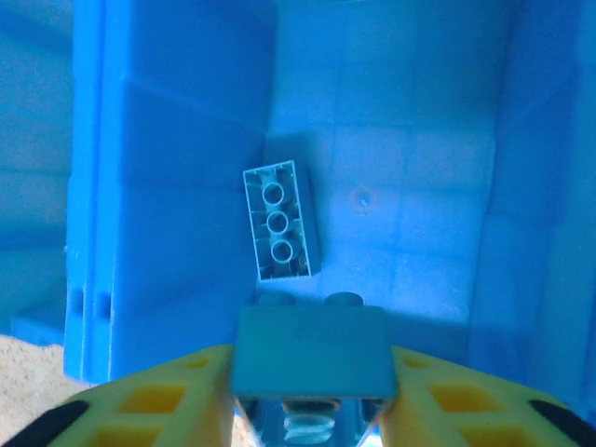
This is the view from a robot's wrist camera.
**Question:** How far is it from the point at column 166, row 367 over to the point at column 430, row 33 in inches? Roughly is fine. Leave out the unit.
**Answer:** 8

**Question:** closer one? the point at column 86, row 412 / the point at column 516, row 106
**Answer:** point at column 86, row 412

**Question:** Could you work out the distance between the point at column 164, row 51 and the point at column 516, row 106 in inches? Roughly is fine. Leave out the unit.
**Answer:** 6

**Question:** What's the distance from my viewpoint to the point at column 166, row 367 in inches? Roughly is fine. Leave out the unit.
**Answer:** 3

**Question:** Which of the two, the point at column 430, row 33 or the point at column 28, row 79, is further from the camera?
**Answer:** point at column 28, row 79

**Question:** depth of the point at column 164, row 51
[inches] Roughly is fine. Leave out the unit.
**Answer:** 6

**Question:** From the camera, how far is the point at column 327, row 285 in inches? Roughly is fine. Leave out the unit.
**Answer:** 9

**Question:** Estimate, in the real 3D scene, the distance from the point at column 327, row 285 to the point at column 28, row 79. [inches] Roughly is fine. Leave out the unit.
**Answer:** 9

